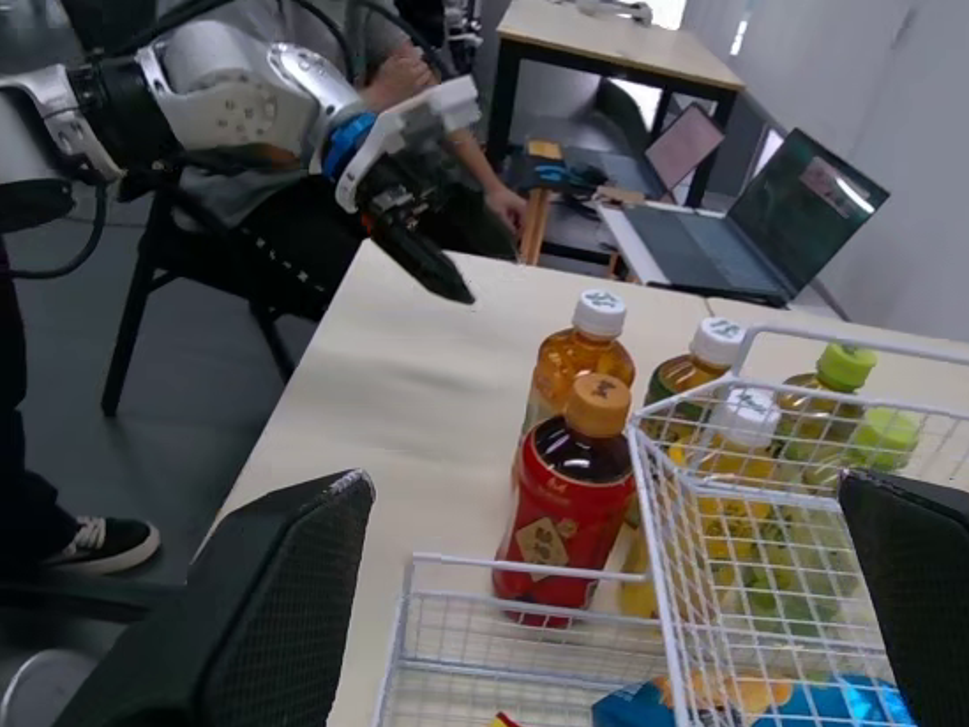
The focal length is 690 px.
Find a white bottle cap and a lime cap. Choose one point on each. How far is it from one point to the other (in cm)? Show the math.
White bottle cap: pixel (599, 313), depth ≈ 40.5 cm
Lime cap: pixel (846, 366), depth ≈ 40.9 cm
Offset in the image plane ≈ 15.1 cm
Depth offset = 40.9 − 40.5 = 0.4 cm
Total distance = √(offset in the image plane² + depth offset²) = √(15.1² + 0.4²) = 15.1 cm
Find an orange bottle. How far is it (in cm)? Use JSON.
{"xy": [586, 348], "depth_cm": 41.1}
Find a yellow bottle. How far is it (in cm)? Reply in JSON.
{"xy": [728, 450], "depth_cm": 33.1}
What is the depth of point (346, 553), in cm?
9.1
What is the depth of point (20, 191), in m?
0.37
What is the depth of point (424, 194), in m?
0.43
